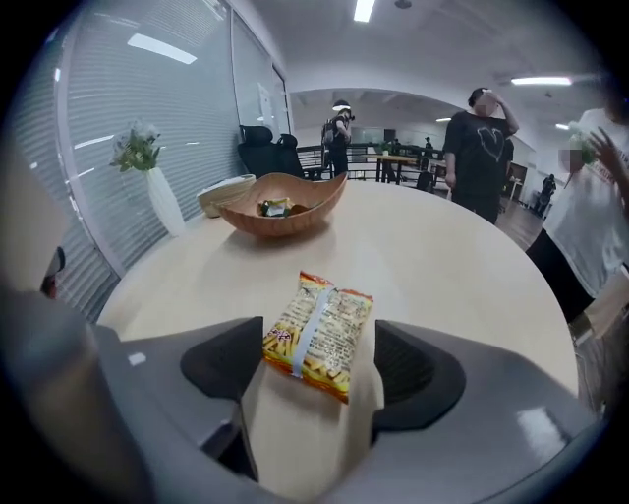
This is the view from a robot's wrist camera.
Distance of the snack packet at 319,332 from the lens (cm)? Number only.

9.7

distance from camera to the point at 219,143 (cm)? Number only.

70.2

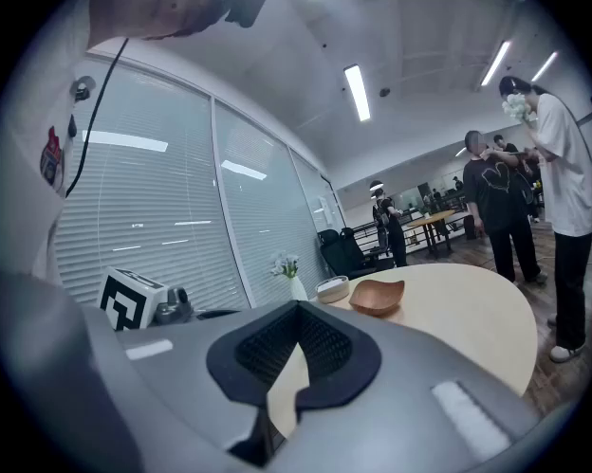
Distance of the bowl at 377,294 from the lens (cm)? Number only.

58.5

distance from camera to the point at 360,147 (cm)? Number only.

304.8

